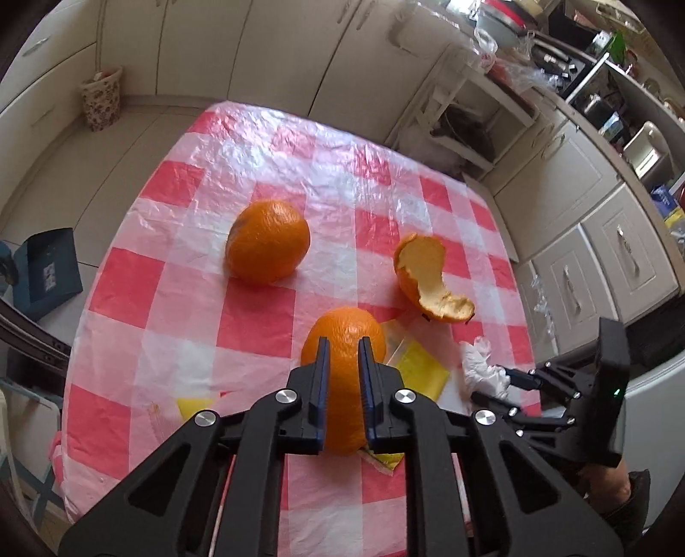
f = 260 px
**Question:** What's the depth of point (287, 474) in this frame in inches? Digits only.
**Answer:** 5.4

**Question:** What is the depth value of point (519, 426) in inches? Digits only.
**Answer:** 6.2

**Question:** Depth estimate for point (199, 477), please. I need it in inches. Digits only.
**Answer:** 1.6

